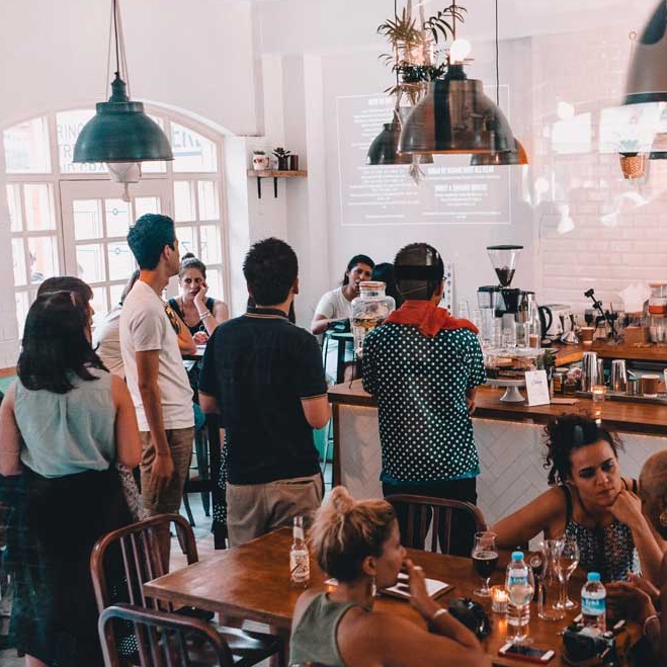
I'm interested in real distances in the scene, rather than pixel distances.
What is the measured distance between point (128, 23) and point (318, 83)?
2207 millimetres

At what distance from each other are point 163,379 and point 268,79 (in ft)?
17.8

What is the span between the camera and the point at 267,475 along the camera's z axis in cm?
390

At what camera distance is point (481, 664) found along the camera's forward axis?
2480 millimetres

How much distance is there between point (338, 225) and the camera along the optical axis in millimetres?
9734

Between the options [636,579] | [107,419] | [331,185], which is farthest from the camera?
[331,185]

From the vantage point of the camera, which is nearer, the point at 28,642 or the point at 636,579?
the point at 636,579

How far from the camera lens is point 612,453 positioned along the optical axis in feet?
10.5

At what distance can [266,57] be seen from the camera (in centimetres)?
930

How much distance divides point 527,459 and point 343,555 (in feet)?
7.14

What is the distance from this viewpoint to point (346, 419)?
496 centimetres

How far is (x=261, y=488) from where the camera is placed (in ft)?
12.9

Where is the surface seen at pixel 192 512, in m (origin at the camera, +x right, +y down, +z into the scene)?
(-0.86, 1.10, 6.51)

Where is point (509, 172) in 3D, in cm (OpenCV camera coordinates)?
(139, -127, 856)

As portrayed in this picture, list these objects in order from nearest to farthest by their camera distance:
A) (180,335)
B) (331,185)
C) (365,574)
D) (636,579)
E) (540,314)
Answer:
(365,574)
(636,579)
(180,335)
(540,314)
(331,185)

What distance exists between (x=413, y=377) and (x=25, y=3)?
427 centimetres

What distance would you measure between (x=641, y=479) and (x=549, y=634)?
0.48 meters

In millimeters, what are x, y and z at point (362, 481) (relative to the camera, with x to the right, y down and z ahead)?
(136, 689, 4976)

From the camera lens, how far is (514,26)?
813 cm

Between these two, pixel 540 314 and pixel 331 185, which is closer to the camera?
pixel 540 314

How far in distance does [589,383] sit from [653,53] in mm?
3668

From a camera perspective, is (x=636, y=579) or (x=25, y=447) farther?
(x=25, y=447)

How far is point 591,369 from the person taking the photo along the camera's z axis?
15.9 feet
